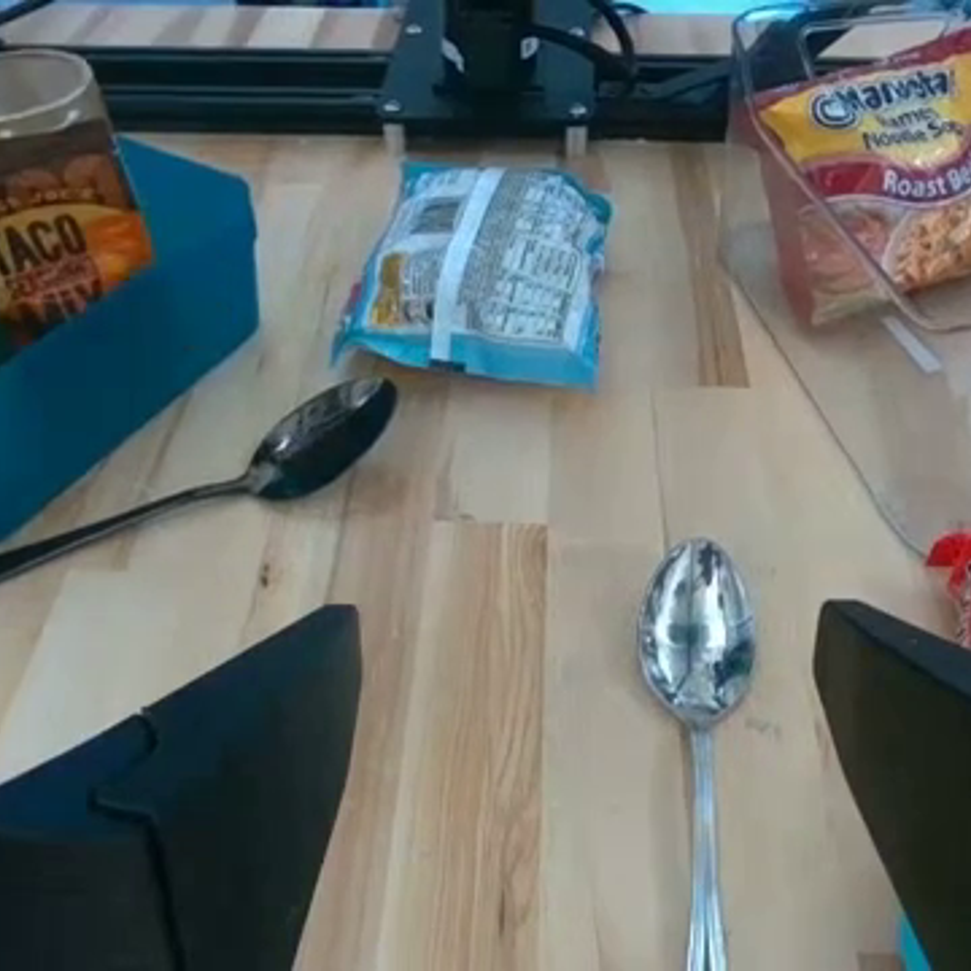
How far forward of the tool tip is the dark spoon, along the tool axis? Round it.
About 8 inches along the axis.
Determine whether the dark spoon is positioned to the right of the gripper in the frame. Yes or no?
no
